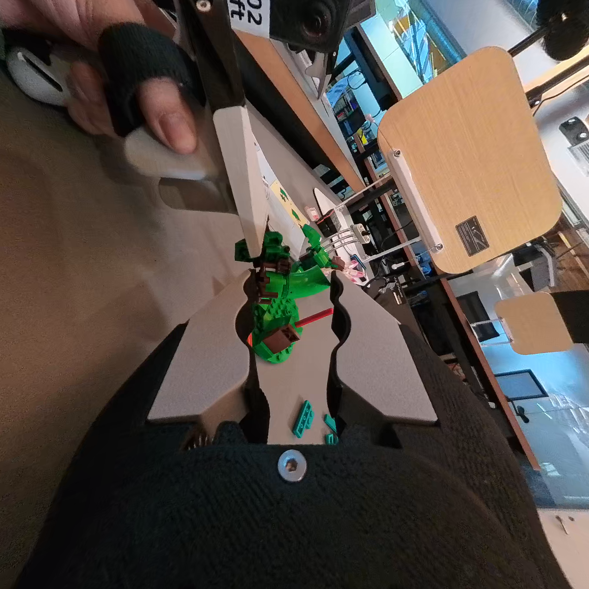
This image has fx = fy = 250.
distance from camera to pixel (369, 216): 260.3 centimetres
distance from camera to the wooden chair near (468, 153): 44.6 centimetres
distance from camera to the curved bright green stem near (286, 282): 13.8 centimetres
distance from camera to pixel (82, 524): 4.6 centimetres
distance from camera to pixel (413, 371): 7.5 centimetres
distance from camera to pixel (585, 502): 262.8 centimetres
